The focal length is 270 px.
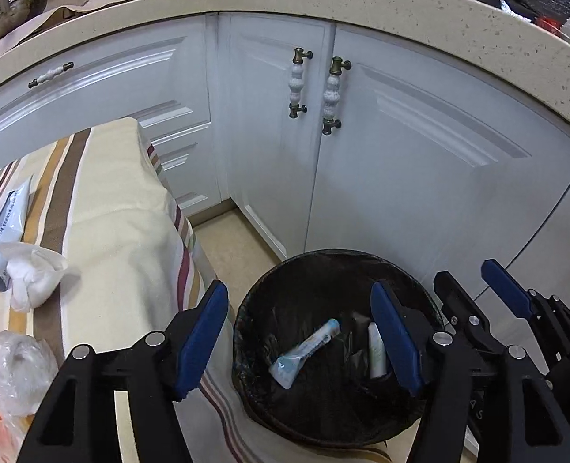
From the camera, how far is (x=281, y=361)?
1.148 ft

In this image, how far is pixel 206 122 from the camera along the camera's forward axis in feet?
2.307

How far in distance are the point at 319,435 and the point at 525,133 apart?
36.3cm

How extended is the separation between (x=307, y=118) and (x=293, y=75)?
0.272ft

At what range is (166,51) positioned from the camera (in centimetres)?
49.1

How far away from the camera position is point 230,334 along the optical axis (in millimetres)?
293

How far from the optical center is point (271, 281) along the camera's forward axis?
36.0cm

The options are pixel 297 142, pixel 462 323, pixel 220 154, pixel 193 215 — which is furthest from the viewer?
pixel 193 215

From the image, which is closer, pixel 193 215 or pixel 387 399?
pixel 387 399

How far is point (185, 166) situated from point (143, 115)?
217 mm

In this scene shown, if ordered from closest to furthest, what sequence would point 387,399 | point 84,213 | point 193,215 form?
point 84,213 < point 387,399 < point 193,215

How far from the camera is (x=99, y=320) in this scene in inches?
5.00

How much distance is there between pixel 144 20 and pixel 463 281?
0.751m

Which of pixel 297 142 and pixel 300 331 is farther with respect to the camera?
pixel 297 142

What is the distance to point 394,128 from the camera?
0.297 metres

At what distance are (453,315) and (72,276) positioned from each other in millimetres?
240

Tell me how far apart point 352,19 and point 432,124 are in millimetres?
151

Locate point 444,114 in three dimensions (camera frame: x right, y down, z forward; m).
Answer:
(0.168, -0.123, 0.233)

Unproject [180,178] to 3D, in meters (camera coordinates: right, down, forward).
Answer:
(-0.320, -0.156, 0.776)

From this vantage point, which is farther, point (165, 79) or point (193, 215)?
point (193, 215)

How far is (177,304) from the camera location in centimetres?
18.8

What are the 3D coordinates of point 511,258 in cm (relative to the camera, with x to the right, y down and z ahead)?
(25.3, 3.5, 22.7)

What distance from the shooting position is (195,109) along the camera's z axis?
0.654 m
